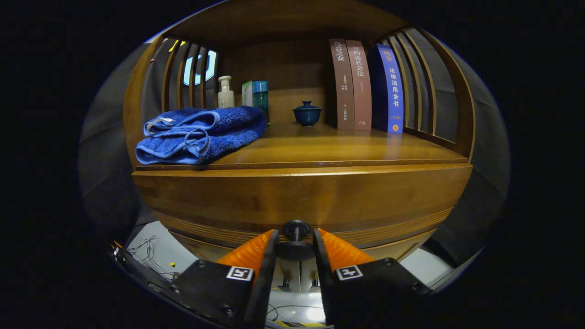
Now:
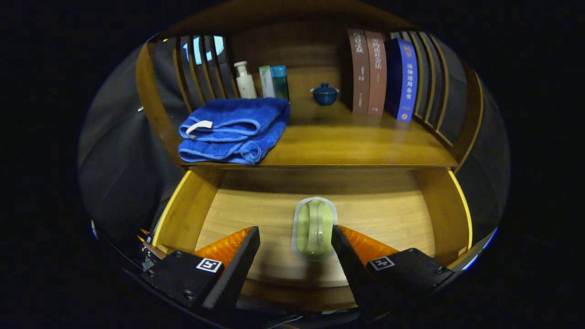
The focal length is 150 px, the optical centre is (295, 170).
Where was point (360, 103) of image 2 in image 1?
[345, 116]
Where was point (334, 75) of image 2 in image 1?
[318, 96]
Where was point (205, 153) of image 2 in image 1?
[157, 151]
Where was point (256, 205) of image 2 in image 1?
hidden
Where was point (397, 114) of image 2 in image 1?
[387, 126]
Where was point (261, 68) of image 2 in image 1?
[244, 85]
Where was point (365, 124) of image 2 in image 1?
[352, 135]
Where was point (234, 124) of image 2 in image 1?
[194, 119]
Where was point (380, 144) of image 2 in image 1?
[375, 146]
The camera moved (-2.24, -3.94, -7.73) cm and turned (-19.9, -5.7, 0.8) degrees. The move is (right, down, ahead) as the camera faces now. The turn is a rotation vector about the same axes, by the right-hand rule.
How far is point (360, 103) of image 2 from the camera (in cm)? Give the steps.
Same point in image 1: (345, 116)
Lens distortion: too large to triangulate
Depth ~ 28.2 cm
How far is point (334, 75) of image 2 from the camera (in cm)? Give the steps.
Same point in image 1: (318, 96)
Lens distortion: too large to triangulate
Depth ~ 35.7 cm
